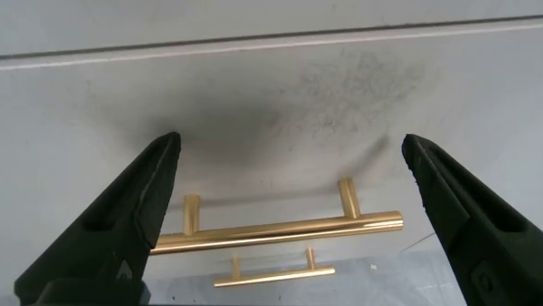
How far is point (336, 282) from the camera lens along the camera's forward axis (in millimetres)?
583

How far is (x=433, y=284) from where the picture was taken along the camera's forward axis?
1.878 feet

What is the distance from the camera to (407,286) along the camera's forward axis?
57.2cm

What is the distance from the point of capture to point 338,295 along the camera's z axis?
56.8cm

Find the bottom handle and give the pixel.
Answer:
[273,277]

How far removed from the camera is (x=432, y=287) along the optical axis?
0.569 meters

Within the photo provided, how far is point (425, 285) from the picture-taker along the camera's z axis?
1.876ft

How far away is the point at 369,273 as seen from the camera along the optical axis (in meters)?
0.590
